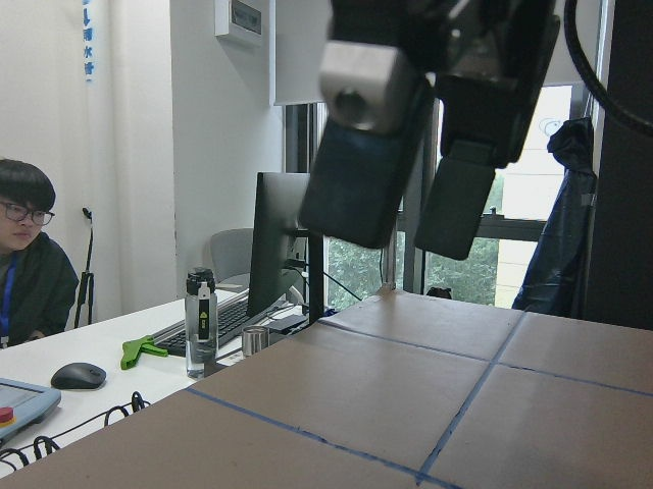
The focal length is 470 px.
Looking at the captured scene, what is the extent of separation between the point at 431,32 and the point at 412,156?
5.3cm

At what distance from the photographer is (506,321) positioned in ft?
3.764

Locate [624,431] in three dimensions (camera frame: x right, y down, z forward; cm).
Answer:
(41.5, 25.7, 65.8)

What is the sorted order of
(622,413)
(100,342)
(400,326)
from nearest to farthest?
(622,413) → (400,326) → (100,342)

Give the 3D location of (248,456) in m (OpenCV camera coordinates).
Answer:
(-0.097, 0.258, 0.584)

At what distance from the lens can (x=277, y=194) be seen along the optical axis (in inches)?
43.02

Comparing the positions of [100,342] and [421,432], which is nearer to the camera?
[421,432]

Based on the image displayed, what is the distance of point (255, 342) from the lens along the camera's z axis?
977mm

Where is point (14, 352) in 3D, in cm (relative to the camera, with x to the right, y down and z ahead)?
(-75.5, 25.6, 114.3)

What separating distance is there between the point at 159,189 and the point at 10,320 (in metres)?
1.099

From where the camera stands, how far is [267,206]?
1.035 m

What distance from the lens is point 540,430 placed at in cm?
65.6

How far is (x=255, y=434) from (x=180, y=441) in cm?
9.7

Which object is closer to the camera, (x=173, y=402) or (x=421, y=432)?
(x=421, y=432)

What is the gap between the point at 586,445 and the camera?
24.47 inches

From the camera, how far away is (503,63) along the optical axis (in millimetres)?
236

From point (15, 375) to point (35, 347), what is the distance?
0.558ft

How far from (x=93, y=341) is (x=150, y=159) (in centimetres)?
131.3

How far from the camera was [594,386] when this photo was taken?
79.9 cm

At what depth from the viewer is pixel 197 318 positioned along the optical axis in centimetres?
100.4

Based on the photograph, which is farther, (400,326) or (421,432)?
(400,326)

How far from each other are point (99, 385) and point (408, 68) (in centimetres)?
99.5

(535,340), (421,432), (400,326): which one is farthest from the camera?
(400,326)
